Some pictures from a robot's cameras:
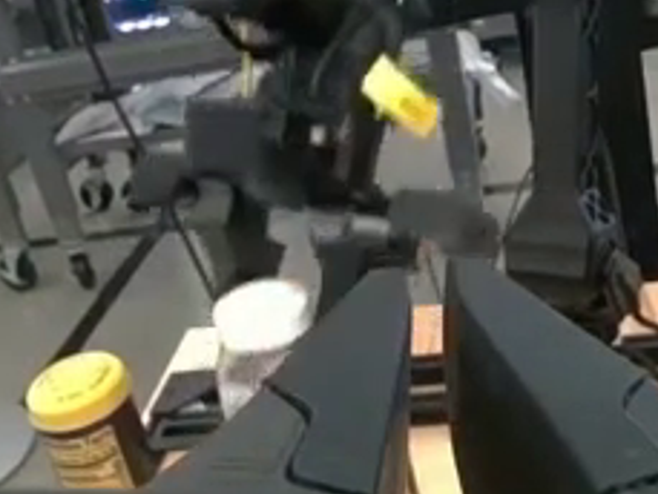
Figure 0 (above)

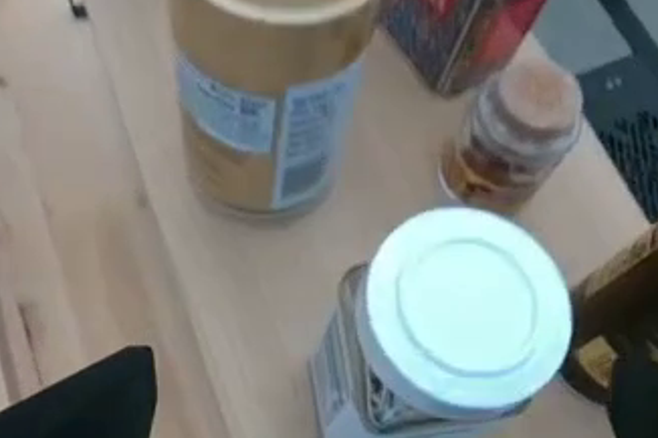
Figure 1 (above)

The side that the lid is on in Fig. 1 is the right.
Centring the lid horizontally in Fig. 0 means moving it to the right.
